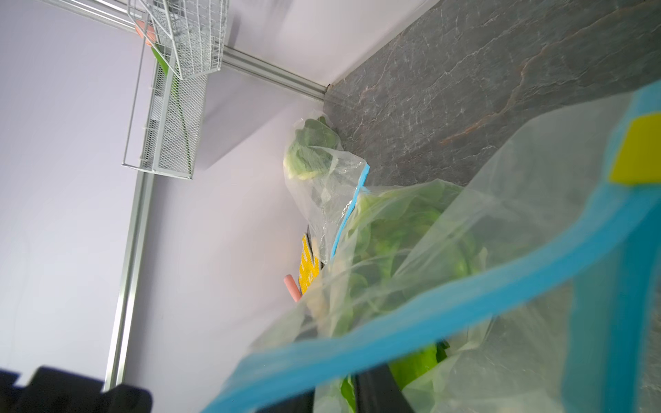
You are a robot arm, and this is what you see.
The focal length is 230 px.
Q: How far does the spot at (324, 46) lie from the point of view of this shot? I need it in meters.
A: 0.511 m
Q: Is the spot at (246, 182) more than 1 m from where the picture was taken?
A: No
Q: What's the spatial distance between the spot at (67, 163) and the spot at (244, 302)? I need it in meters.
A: 0.466 m
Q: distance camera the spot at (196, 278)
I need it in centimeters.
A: 56.7 cm
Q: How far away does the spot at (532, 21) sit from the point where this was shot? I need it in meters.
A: 0.219 m
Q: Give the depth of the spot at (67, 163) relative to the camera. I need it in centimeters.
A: 46.6 cm
